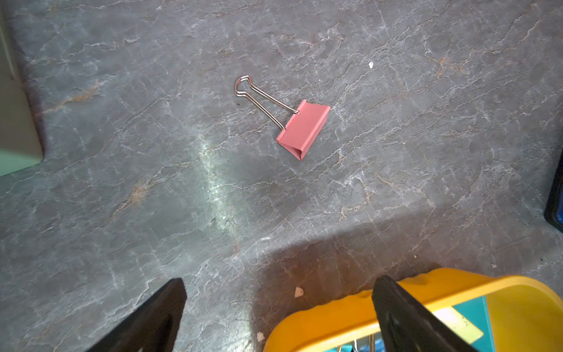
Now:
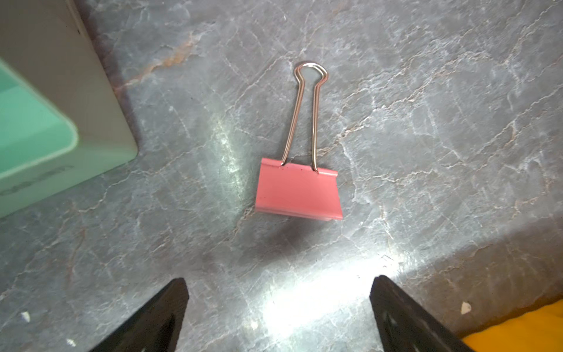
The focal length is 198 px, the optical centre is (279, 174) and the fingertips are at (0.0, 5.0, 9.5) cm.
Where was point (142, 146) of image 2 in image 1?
[47, 154]
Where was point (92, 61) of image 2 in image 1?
[17, 96]
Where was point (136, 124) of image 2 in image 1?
[46, 139]
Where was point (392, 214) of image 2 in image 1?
[239, 213]
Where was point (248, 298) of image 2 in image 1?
[114, 273]
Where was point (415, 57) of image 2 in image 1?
[263, 102]
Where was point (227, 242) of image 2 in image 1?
[103, 228]
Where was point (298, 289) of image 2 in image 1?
[157, 268]
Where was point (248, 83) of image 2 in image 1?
[134, 115]
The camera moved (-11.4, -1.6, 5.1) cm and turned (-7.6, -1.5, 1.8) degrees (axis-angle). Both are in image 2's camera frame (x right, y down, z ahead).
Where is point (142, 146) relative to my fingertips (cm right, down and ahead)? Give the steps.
Same point in image 1: (47, 154)
Lens distortion: small
Corrected for the turn = (47, 154) rotated by (7.6, 1.5, -1.8) degrees = (54, 135)
Shift in x = 54 - 142 = -88 px
Pixels from centre = 54 - 279 = -225 px
Depth = (focal length * move right - pixels from centre * move ahead) / shift = (198 * (-11.4) - (-225) * 5.1) / (-88) = (-2257.2 - (-1147.5)) / (-88) = -1109.7 / (-88) = 12.6 cm
Right of the camera = (x - centre x) * depth / focal length = (142 - 279) * 12.6 / 198 = -8.7 cm
Down from the camera = (y - centre y) * depth / focal length = (146 - 174) * 12.6 / 198 = -1.8 cm
From the fingertips = (right, down, depth) - fingertips = (-8.7, -1.8, 12.6) - (0.0, 5.0, 9.5) = (-8.7, -6.8, 3.1) cm
Would closing now pinch that exact spot? no
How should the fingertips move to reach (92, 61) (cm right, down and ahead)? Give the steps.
Same point in image 1: (17, 96)
Lens distortion: small
Corrected for the turn = (17, 96) rotated by (7.6, 1.5, -1.8) degrees = (13, 76)
Shift in x = 13 - 92 = -79 px
Pixels from centre = 13 - 279 = -266 px
Depth = (focal length * move right - pixels from centre * move ahead) / shift = (198 * (-11.4) - (-266) * 5.1) / (-79) = (-2257.2 - (-1356.6)) / (-79) = -900.6 / (-79) = 11.4 cm
Right of the camera ≈ -10.8 cm
Down from the camera ≈ -6.1 cm
From the fingertips = (right, down, depth) - fingertips = (-10.8, -6.1, 11.4) - (0.0, 5.0, 9.5) = (-10.8, -11.1, 1.9) cm
Would closing now pinch that exact spot? no
